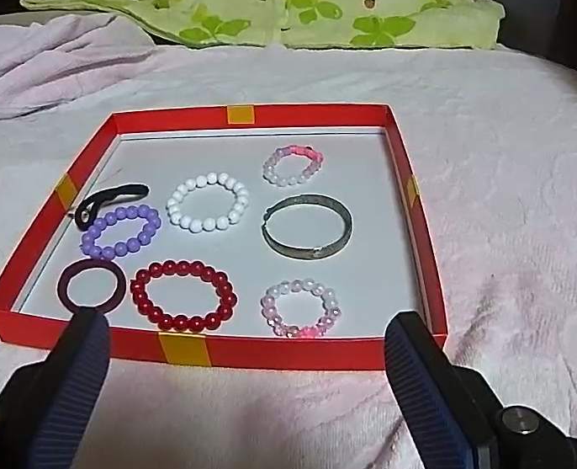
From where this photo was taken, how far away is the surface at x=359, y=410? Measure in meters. 0.256 metres.
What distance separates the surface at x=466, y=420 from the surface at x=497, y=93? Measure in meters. I'd say 0.562 metres.
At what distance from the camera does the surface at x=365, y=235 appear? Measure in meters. 0.360 metres, roughly.
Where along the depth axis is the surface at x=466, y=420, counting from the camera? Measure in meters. The camera is 0.083 metres from the surface at x=466, y=420.
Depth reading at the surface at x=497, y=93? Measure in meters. Somewhere near 0.563 metres.
